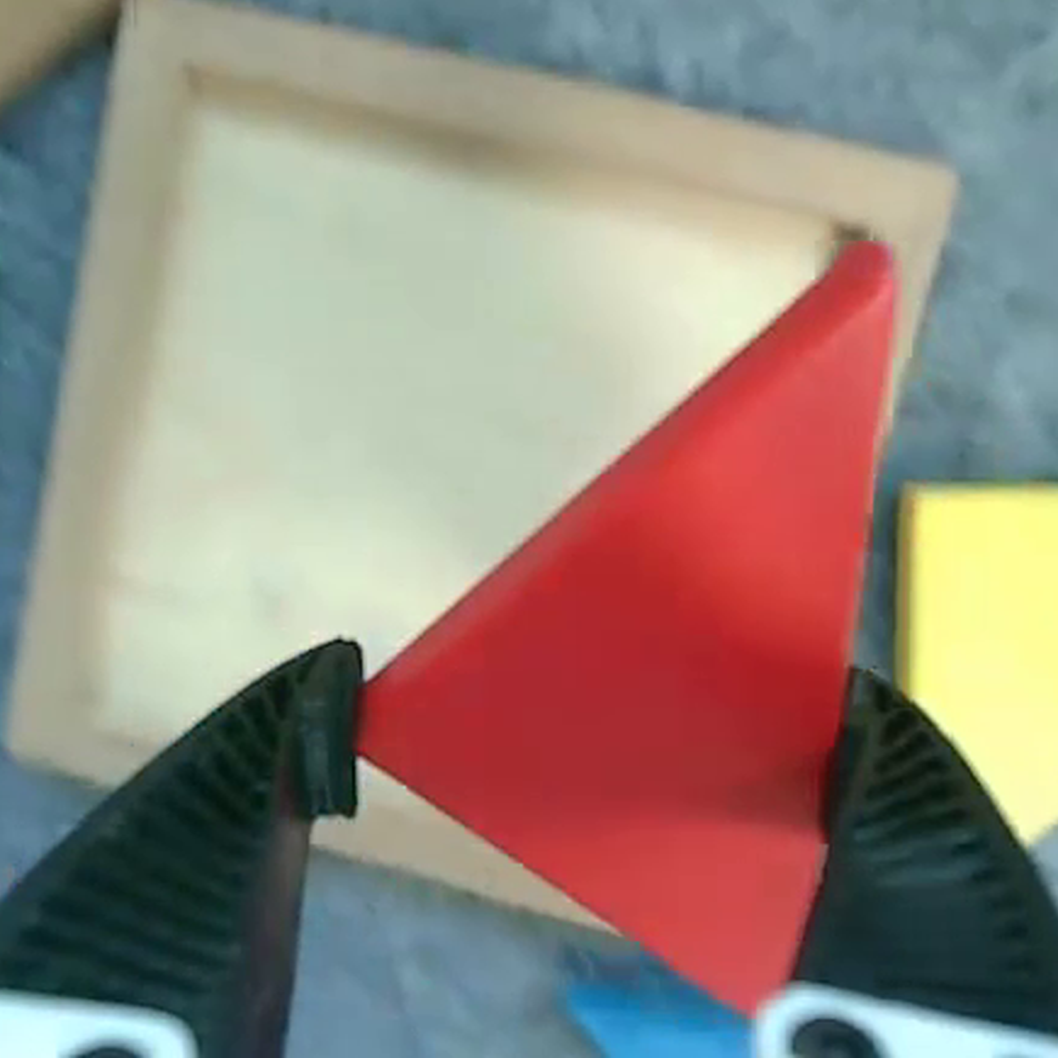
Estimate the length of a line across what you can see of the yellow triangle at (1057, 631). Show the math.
Physical span ≈ 5.0 cm
Edges: (1057, 485), (1057, 825)
Apparent span = 825 - 485 = 340 px
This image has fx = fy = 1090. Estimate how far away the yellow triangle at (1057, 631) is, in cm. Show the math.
Depth = focal length · physical span / apparent span = 1090 · 5.0 / 340 = 16.0 cm
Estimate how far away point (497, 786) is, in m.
0.115
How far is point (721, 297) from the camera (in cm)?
16.2
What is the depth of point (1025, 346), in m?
0.162
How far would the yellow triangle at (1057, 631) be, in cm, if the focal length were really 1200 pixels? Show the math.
Depth = focal length · physical span / apparent span = 1200 · 5.0 / 340 = 17.6 cm
